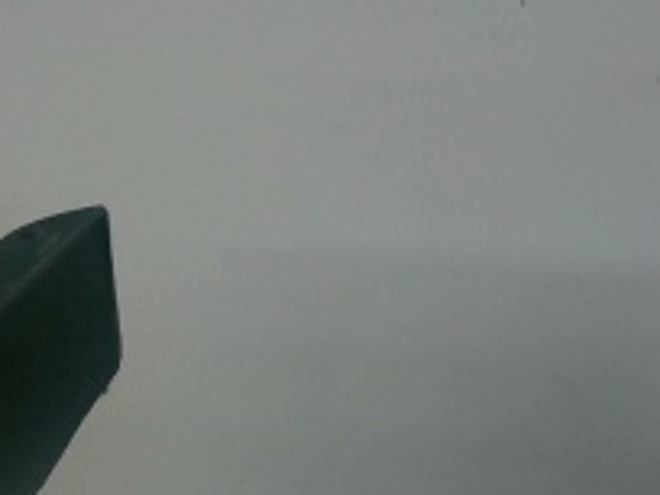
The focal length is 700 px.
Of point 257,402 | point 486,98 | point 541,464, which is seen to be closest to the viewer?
point 541,464

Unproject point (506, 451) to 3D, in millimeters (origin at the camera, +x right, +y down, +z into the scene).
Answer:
(38, 43, 152)

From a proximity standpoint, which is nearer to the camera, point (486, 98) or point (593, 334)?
point (593, 334)

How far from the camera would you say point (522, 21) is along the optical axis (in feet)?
0.715

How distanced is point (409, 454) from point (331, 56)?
0.437 feet

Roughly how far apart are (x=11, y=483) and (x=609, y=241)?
0.142m

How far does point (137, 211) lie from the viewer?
0.216 metres

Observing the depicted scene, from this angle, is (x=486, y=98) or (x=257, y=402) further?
(x=486, y=98)

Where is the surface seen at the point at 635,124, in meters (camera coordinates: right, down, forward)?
(0.084, -0.034, 0.187)

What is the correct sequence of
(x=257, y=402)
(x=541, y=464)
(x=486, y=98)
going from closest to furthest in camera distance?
(x=541, y=464) < (x=257, y=402) < (x=486, y=98)

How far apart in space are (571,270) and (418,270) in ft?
0.123

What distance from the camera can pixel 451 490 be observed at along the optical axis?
0.495ft

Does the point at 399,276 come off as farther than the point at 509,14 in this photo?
No

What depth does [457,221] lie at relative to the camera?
0.185m

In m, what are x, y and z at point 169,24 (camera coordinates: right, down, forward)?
(-0.061, -0.085, 0.263)

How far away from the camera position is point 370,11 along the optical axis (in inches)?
9.40

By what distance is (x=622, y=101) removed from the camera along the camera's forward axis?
19.2 centimetres

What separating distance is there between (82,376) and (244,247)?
0.367 feet

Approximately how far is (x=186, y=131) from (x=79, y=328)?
15.2 centimetres

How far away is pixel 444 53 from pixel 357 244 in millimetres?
74

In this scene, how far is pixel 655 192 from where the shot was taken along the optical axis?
175mm

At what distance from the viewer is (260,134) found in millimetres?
220

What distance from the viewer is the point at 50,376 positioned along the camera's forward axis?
0.081 metres
